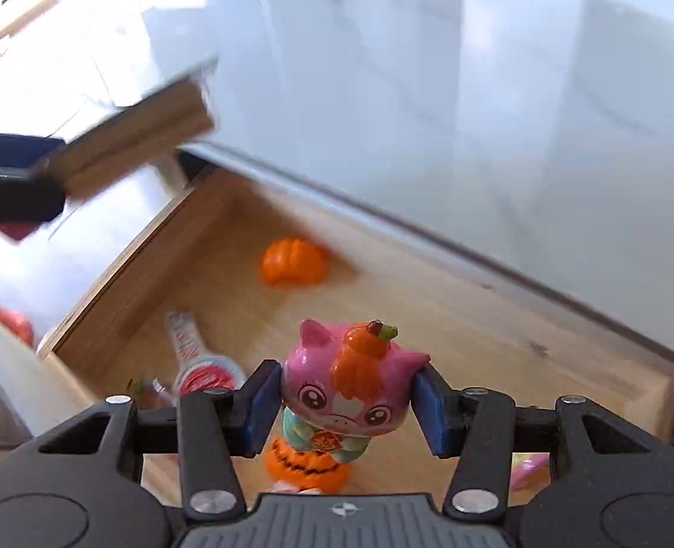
**Tell me the distance between the camera and the spot at pixel <329, 45>. Answer in millimeters. A rough figure will do. Reply in plain English.**
Somewhere near 293 millimeters.

**How much farther into the scene does the spot at pixel <488, 180> lie than the spot at pixel <499, 454>, in millimeters? A rough figure will do. Reply in plain English.**
Estimated 139 millimeters.

**In this picture, how far from the camera is the spot at pixel <380, 204>, in millimeters? A rough figure will do. Reply in plain English.**
The camera is 208 millimeters from the spot at pixel <380, 204>.

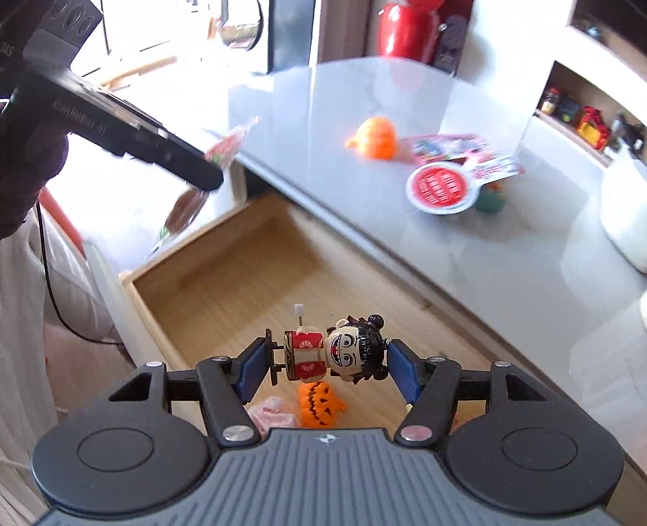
**Tell me the distance between the camera and the spot at pixel <452, 287>. Answer in millimeters. A rough figure will do. Reply in plain English.**
Somewhere near 190 millimeters.

**How much farther into the scene does the spot at pixel <247, 43> lie than the spot at pixel <321, 39>, in millimeters? A rough figure will do. Reply in plain English.**
Estimated 328 millimeters.

**In this picture, how far from the camera is the spot at pixel <254, 102>, in millimeters? A rough figure will do. Reply in plain English.**
The camera is 343 millimeters from the spot at pixel <254, 102>.

